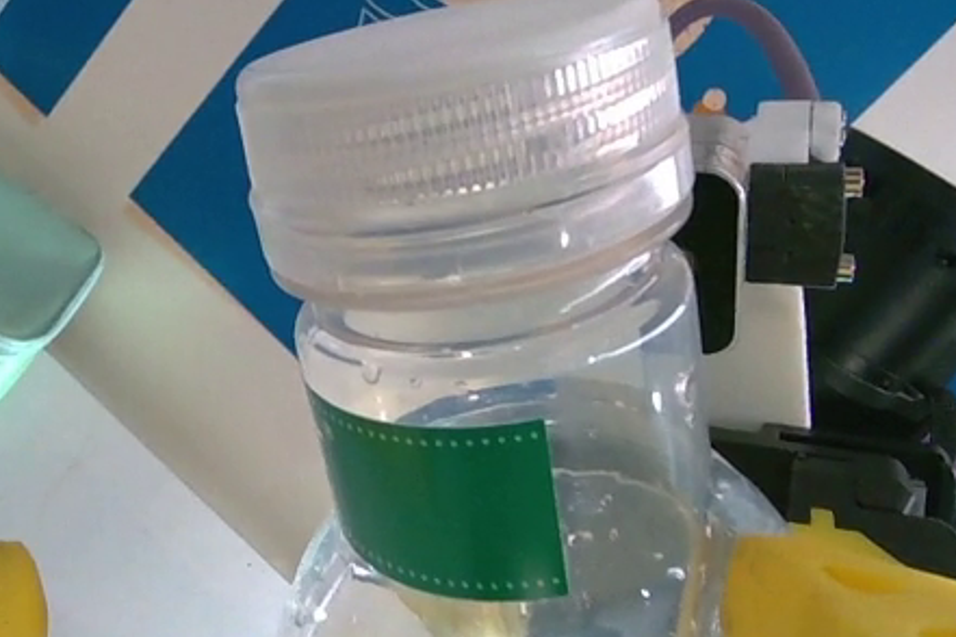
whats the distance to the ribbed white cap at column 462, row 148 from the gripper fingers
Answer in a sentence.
The straight-line distance between the gripper tips and the ribbed white cap at column 462, row 148 is 2.0 inches.
